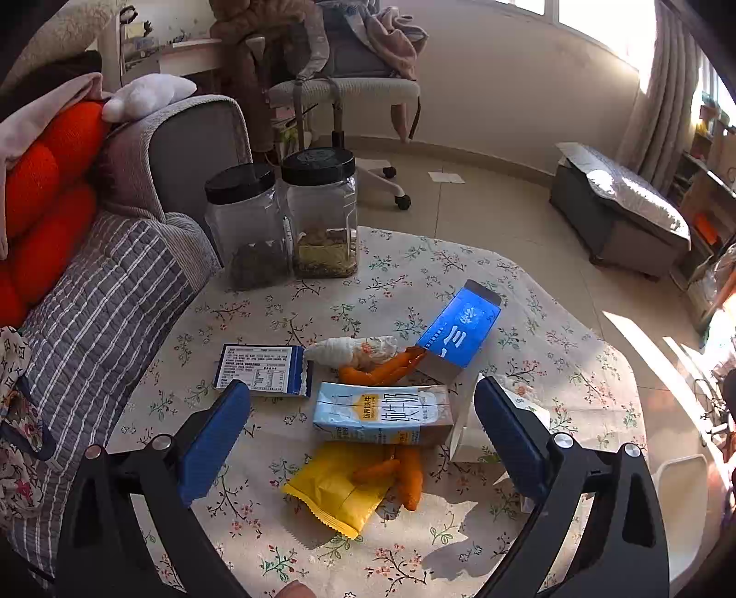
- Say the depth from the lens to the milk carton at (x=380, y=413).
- Around 22.5 centimeters.
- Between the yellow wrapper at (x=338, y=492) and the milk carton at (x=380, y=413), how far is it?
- Around 7.9 centimeters.
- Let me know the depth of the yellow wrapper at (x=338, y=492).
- Around 19.8 centimeters.
